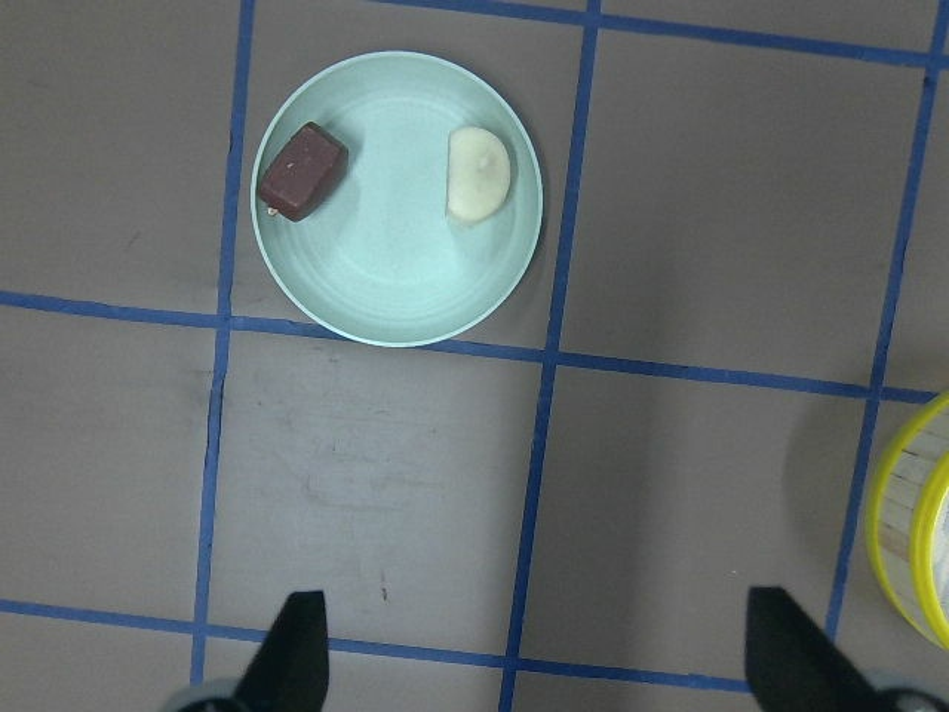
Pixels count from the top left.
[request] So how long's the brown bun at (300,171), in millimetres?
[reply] Around 63mm
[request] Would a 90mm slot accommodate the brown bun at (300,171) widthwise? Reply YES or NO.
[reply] YES
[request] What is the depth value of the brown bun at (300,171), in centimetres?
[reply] Around 45.1cm
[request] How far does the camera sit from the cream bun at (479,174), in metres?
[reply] Around 0.455m
